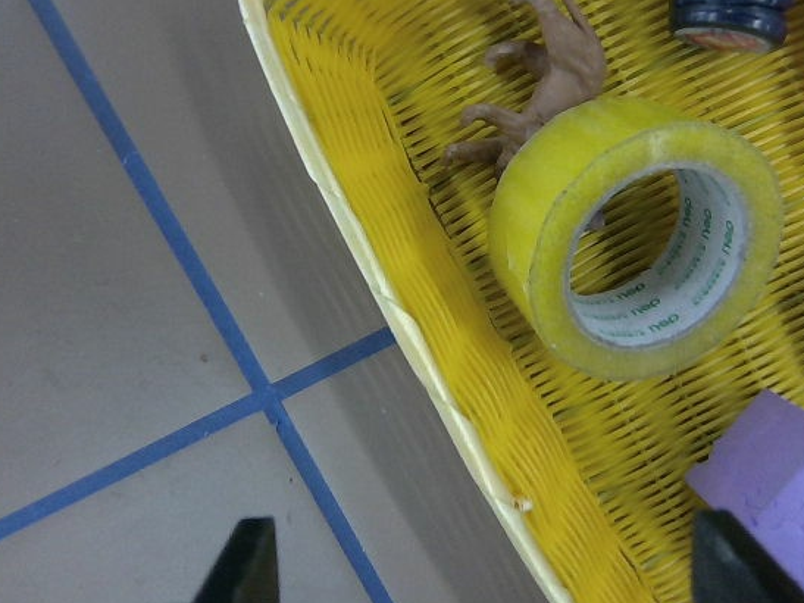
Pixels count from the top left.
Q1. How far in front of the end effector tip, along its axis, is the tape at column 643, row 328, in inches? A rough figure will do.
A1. Something like 6 in.

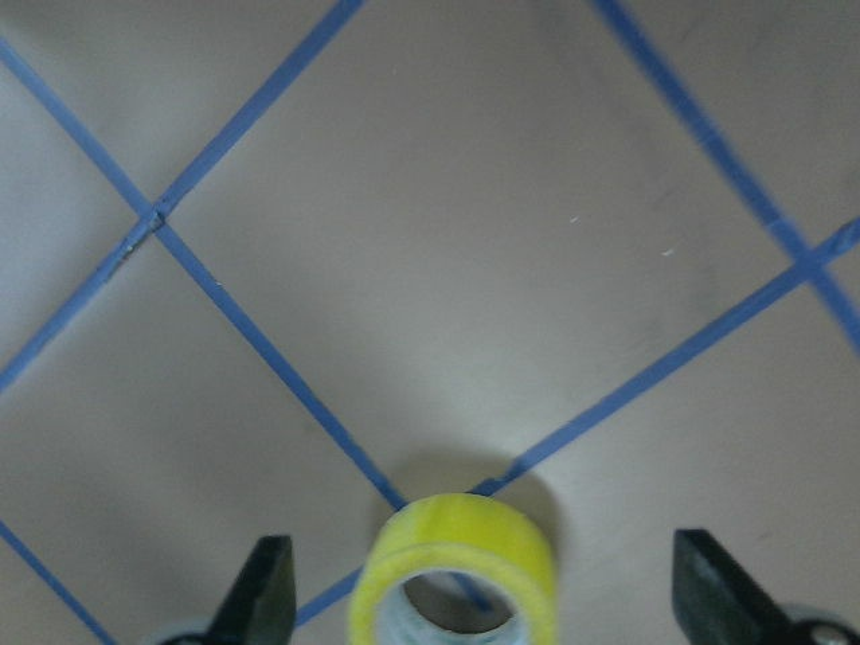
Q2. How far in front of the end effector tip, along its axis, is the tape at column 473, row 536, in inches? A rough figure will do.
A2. Something like 6 in.

